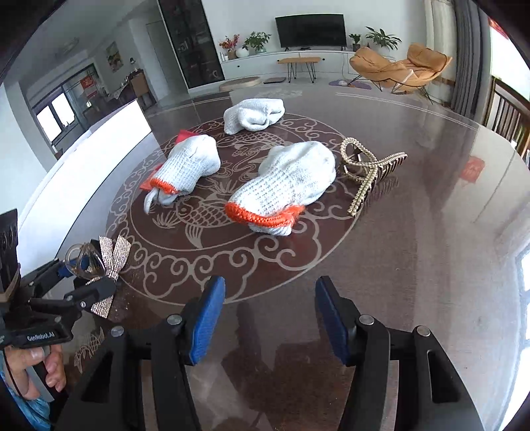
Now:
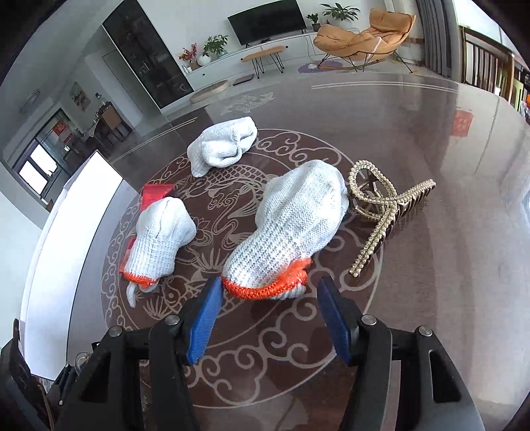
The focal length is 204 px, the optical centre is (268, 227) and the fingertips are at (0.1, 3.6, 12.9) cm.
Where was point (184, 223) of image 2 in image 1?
[212, 157]
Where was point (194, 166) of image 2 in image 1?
[227, 124]
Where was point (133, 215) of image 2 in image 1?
[160, 156]
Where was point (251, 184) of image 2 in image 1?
[271, 145]
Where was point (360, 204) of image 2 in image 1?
[349, 169]
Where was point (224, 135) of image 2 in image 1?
[258, 107]
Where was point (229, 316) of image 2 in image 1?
[233, 225]
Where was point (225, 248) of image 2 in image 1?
[242, 180]
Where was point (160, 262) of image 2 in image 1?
[185, 177]
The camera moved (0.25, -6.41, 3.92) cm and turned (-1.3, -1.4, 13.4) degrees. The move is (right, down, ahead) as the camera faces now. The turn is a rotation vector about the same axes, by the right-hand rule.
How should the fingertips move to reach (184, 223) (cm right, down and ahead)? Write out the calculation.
Match in image 1: (212, 157)
Lens distortion: too large to triangulate
Depth by eye ~ 17.2 cm
Right of the camera ~ -7.5 cm
Down from the camera ~ -0.3 cm
Offset = (right, down, depth) - fingertips = (-7.5, -0.3, 17.2) - (0.1, 3.6, 12.9) = (-7.6, -3.9, 4.3) cm
Between the fingers? no
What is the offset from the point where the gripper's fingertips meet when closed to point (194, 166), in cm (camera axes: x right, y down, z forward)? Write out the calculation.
Match in image 1: (227, 124)
Lens distortion: too large to triangulate
Depth by eye ~ 21.9 cm
Right of the camera ~ -8.6 cm
Down from the camera ~ -7.1 cm
Offset = (right, down, depth) - fingertips = (-8.6, -7.1, 21.9) - (0.1, 3.6, 12.9) = (-8.7, -10.7, 9.0) cm
Between the fingers? no
